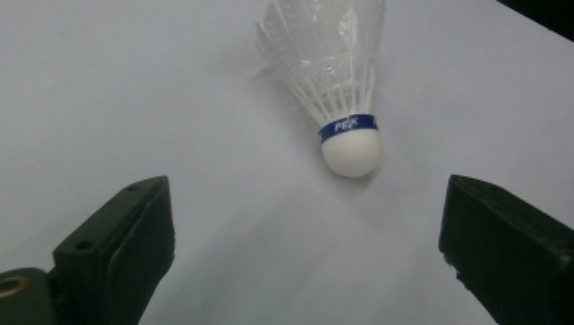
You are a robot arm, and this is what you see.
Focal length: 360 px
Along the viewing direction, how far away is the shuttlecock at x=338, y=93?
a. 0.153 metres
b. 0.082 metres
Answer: a
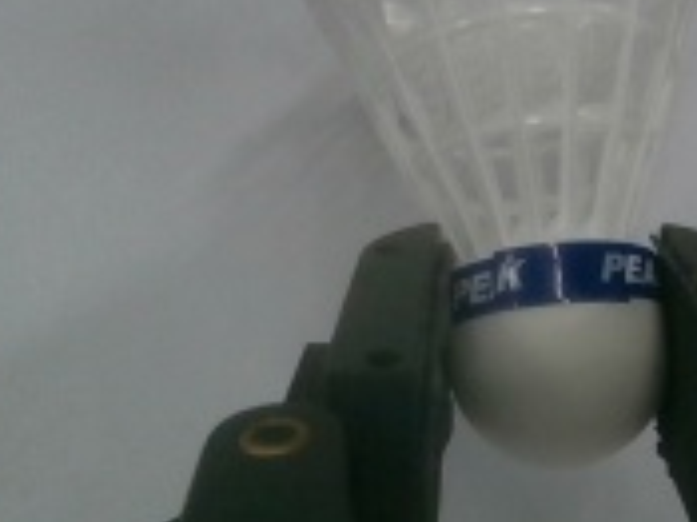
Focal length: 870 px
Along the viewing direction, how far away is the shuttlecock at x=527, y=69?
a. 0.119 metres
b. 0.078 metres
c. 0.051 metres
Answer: b
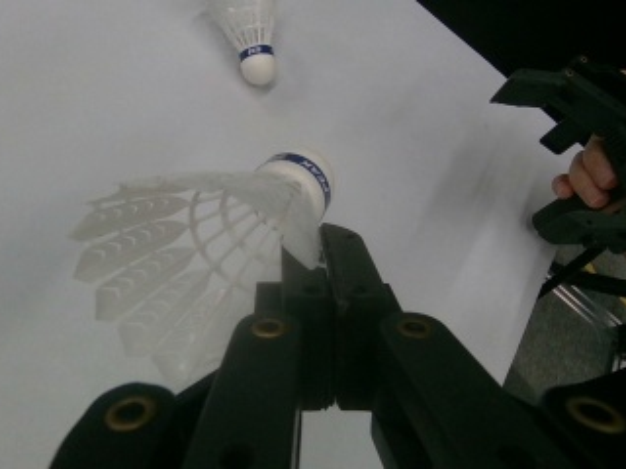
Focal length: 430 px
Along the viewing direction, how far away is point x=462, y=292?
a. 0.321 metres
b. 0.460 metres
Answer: a
